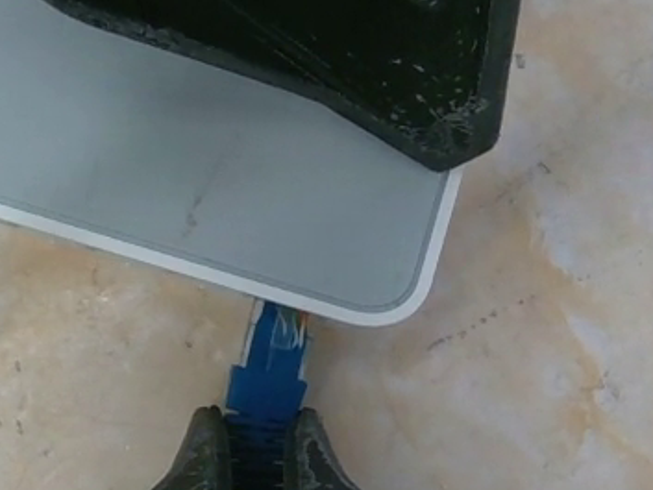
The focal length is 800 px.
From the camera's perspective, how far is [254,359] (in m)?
0.139

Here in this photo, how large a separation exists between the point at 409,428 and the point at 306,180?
0.057 meters

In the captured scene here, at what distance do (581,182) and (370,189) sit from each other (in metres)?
0.058

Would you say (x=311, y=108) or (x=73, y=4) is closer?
(x=73, y=4)

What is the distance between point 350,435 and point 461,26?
0.081m

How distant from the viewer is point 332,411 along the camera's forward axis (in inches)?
6.03

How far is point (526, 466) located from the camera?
158mm

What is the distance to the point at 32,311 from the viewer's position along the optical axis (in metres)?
0.146

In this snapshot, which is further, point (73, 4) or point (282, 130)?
point (282, 130)

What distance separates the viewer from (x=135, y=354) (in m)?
0.148

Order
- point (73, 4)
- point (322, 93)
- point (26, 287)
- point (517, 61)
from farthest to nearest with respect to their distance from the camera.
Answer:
point (517, 61) > point (26, 287) > point (322, 93) > point (73, 4)

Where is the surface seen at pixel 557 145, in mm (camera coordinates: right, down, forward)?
(47, -20, 167)

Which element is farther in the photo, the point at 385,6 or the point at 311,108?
the point at 311,108

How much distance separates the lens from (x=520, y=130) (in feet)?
0.545

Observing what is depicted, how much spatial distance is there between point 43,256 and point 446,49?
0.275ft

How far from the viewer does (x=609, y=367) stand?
16.4 cm

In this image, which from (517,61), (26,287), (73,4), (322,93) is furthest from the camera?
(517,61)

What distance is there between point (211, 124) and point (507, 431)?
85 mm

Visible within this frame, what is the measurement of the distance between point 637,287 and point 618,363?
0.053 feet

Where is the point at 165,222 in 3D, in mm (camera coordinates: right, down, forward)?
(-24, -3, 121)

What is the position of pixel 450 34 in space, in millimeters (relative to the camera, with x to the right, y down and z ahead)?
(16, -27, 106)

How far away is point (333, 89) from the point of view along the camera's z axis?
4.52 inches

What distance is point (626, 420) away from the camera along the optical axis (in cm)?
16.3
